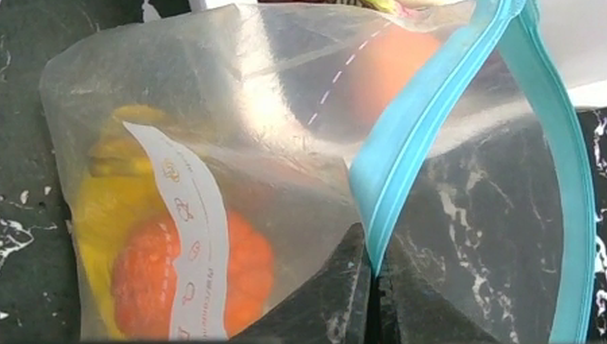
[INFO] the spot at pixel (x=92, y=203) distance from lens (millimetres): 316
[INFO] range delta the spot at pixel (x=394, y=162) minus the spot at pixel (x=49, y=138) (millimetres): -248
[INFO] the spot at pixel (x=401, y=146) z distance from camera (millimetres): 110
